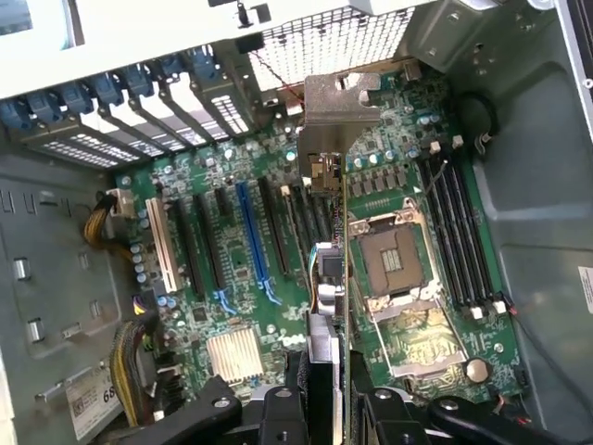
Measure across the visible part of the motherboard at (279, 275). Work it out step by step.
Actual span ≈ 31.1 cm
Opposite edges: (154, 305), (484, 226)
Apparent span = √((484 - 154)² + (305 - 226)²) = 339 px
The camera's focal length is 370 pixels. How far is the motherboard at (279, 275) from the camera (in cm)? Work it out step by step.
Depth = focal length · actual span / apparent span = 370 · 31.1 / 339 = 33.9 cm
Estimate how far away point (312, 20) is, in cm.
21.7
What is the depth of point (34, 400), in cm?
20.7
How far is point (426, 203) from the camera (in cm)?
33.0
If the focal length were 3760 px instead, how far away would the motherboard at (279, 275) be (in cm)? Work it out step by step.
Depth = focal length · actual span / apparent span = 3760 · 31.1 / 339 = 344.9 cm
